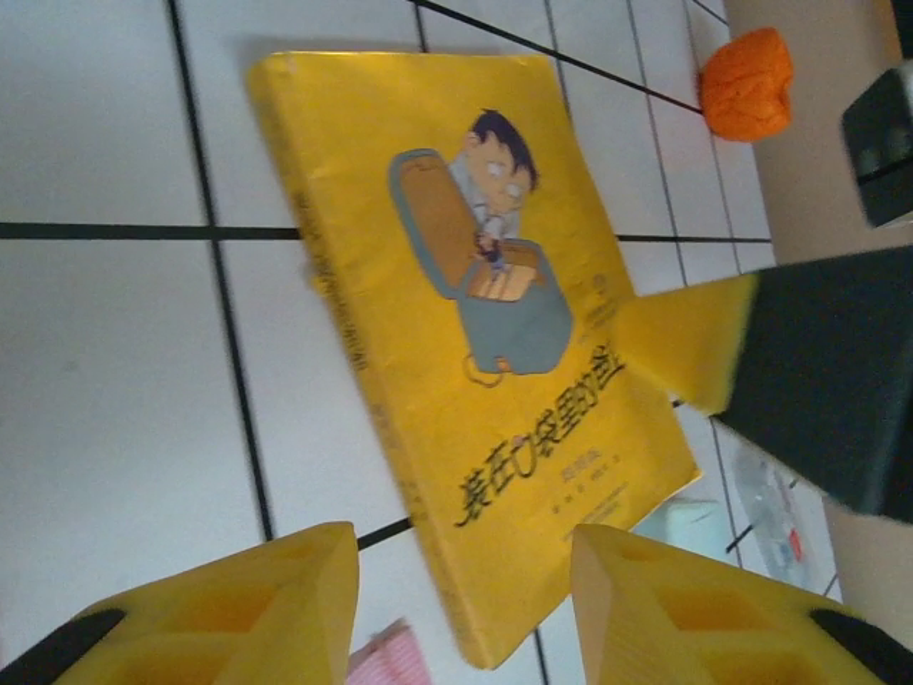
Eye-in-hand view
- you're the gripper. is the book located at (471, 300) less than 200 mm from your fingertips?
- yes
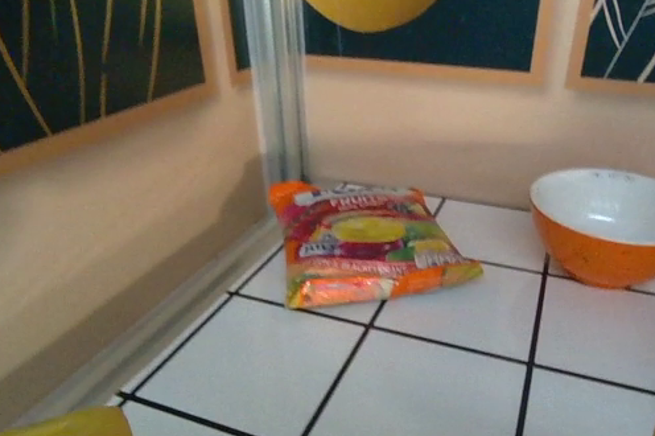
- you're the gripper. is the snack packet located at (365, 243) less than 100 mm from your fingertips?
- no
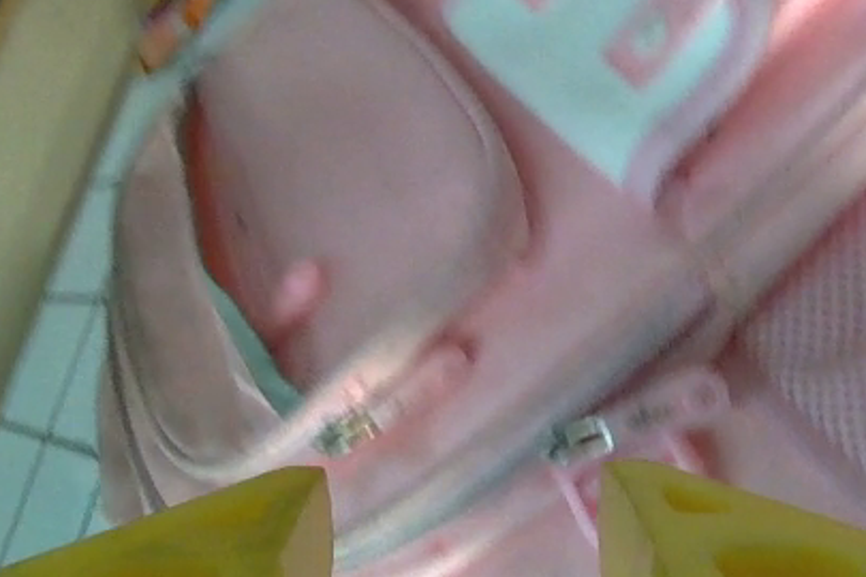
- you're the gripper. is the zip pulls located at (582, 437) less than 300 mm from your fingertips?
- yes
